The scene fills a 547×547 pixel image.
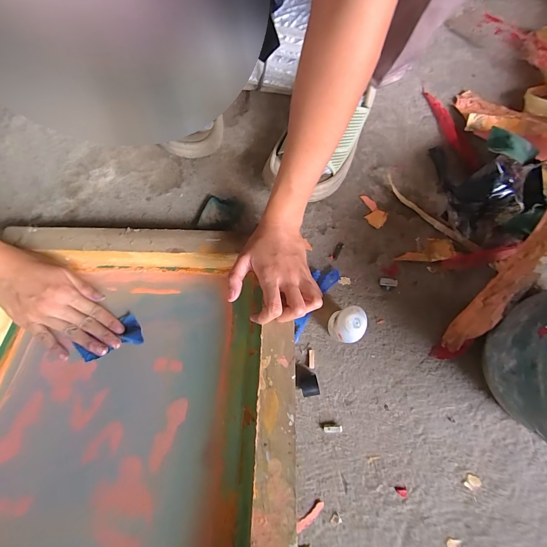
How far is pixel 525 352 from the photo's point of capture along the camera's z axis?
28.6 centimetres

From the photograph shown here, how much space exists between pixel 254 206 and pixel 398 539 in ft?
1.484

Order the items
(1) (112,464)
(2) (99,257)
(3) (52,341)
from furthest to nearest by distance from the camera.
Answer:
(2) (99,257) → (3) (52,341) → (1) (112,464)

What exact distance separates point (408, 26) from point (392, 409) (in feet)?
1.339

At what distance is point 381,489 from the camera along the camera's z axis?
0.354 meters

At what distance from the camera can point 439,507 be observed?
0.349 meters

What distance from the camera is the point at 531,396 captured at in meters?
0.278

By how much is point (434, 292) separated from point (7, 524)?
520 mm

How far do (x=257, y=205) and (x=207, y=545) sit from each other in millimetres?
378

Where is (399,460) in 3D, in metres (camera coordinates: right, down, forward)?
(0.154, 0.229, 0.360)

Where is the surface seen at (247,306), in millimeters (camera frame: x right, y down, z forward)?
(-33, 41, 372)

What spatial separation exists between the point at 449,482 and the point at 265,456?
25.3 centimetres

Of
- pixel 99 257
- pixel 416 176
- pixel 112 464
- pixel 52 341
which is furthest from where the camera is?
pixel 416 176

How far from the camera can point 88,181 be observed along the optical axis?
0.431 metres

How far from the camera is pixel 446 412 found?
368mm

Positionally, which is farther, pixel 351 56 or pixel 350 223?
pixel 350 223

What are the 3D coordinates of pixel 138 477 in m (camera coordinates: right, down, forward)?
(-0.131, 0.197, 0.285)

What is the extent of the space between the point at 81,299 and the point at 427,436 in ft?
1.482

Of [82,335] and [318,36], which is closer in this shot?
[318,36]

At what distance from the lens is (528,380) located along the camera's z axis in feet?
0.922

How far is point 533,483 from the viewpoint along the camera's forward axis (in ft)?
1.156

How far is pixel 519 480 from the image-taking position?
13.82 inches
